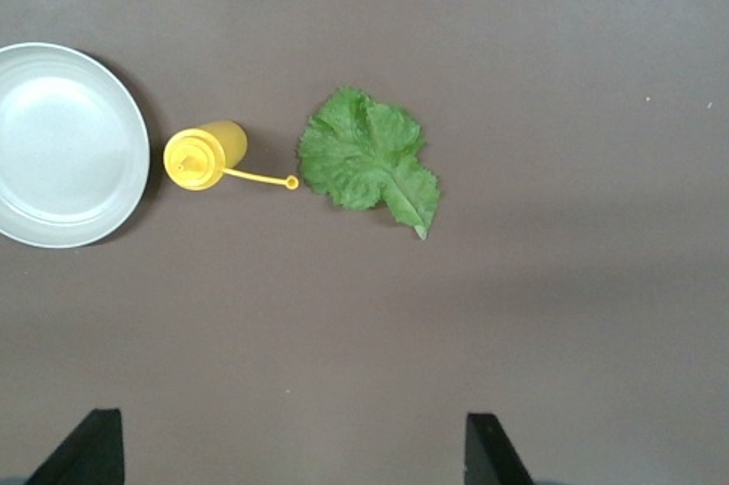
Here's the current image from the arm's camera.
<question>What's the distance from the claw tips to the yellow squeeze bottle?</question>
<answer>Distance is 30.7 centimeters.</answer>
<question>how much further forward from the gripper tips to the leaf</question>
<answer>About 42.6 centimeters.</answer>
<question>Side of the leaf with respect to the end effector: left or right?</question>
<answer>Confirmed: right.</answer>
